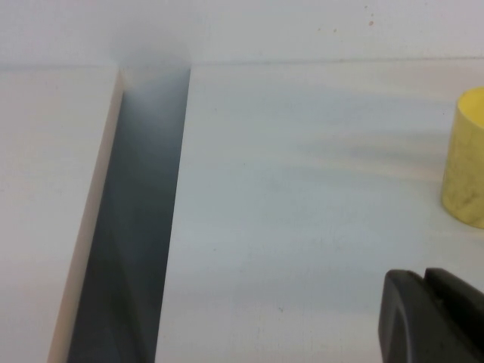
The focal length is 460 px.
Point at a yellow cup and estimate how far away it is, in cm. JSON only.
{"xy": [466, 162], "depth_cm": 31.3}
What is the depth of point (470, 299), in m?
0.093
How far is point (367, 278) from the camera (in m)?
0.317
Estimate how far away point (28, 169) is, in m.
0.433
